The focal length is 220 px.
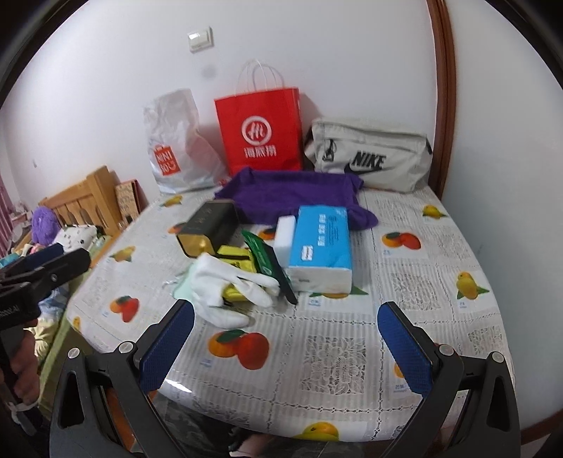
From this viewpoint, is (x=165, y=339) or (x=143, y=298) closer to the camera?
(x=165, y=339)

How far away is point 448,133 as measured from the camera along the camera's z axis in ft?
1.69

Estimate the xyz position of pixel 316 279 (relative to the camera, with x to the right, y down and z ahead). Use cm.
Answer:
(4.2, 5.7, 30.1)

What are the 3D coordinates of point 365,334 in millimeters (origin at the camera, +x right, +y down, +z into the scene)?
(105, 125, 254)

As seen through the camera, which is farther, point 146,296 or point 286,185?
point 286,185

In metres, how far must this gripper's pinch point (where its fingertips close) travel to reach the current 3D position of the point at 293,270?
0.17

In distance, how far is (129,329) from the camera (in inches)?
10.72

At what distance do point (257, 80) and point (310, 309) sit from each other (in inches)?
26.67

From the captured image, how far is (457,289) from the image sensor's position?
10.84 inches

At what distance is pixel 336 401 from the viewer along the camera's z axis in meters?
0.19

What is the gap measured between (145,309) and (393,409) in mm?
401

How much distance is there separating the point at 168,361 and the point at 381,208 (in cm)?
50.9

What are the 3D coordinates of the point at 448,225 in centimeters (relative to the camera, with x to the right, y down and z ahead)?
(38.6, -3.4, 40.9)

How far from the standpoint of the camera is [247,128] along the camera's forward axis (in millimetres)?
558

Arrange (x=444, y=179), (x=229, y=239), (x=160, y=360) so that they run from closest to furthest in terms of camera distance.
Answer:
(x=160, y=360) < (x=229, y=239) < (x=444, y=179)

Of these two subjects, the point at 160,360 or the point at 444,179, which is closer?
the point at 160,360

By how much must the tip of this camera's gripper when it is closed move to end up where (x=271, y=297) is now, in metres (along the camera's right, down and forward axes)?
(-0.022, 0.048, 0.183)

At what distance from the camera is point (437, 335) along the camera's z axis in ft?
0.74

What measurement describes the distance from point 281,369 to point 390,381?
13.5 cm

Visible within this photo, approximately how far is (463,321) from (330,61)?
73.7 cm

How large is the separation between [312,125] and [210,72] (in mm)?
409

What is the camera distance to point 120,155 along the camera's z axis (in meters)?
0.76

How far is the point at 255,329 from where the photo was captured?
27.8cm

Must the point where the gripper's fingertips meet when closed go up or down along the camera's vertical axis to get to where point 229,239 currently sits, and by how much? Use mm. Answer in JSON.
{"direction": "up", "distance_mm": 37}

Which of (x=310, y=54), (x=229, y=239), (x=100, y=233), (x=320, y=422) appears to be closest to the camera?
(x=320, y=422)

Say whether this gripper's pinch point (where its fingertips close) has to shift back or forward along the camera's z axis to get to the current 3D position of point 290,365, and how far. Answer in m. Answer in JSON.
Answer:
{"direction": "forward", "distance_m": 0.104}

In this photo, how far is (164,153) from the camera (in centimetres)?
53.1
